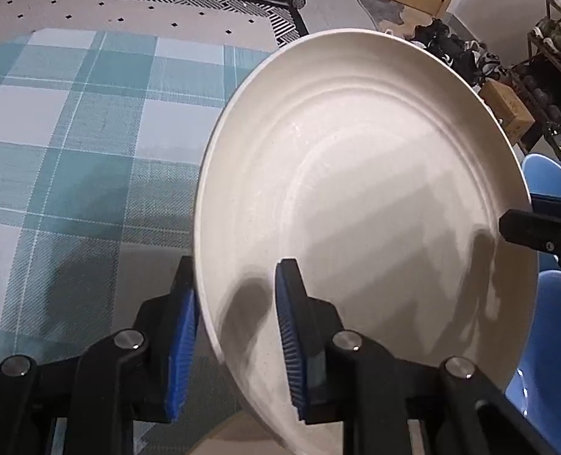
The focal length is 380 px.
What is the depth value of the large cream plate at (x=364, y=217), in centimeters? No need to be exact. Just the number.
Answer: 16
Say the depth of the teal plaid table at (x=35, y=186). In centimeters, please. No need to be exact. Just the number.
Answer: 30
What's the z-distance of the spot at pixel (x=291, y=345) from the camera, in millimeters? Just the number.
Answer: 87
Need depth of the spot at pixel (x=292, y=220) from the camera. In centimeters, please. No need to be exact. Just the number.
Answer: 15
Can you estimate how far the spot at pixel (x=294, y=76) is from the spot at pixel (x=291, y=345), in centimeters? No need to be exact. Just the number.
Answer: 11
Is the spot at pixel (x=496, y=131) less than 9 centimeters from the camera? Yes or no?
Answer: no
